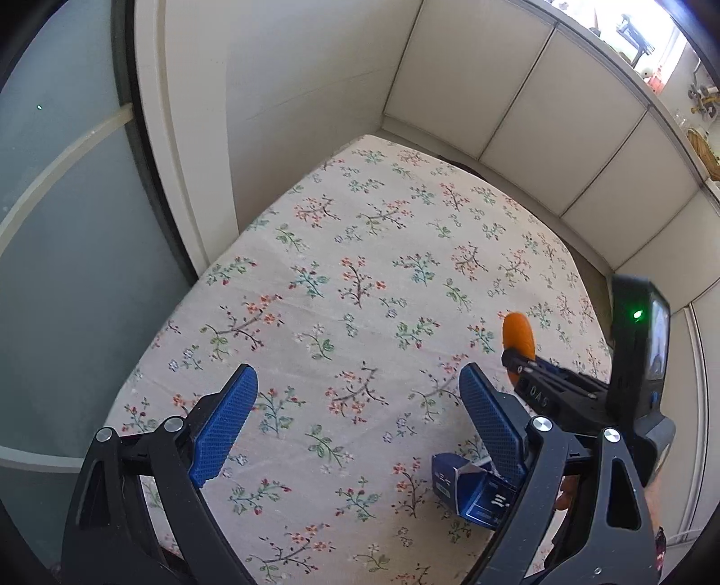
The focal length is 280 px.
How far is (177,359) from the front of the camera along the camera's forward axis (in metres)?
0.207

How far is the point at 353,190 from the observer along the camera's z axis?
359 millimetres

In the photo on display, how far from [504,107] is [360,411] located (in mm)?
971

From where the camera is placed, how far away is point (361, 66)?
1.751 ft

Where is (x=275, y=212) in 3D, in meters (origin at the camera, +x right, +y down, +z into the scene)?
(-0.101, -0.098, 0.313)

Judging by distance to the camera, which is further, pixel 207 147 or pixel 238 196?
pixel 238 196

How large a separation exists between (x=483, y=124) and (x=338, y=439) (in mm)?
1002

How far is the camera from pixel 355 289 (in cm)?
28.7

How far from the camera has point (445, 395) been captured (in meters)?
0.254

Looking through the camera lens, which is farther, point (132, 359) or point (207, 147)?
point (132, 359)

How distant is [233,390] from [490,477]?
0.172 metres

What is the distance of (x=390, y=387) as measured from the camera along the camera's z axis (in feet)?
0.809

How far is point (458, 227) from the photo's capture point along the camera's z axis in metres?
0.363

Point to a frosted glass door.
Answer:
(59, 225)

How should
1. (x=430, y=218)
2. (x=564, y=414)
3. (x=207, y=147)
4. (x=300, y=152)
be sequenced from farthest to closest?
(x=300, y=152) > (x=430, y=218) > (x=207, y=147) > (x=564, y=414)

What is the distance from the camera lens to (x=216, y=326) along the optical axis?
0.233m

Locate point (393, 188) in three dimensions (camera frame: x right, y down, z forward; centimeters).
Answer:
(4.9, -15.3, 37.9)

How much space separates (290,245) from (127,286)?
0.180 meters
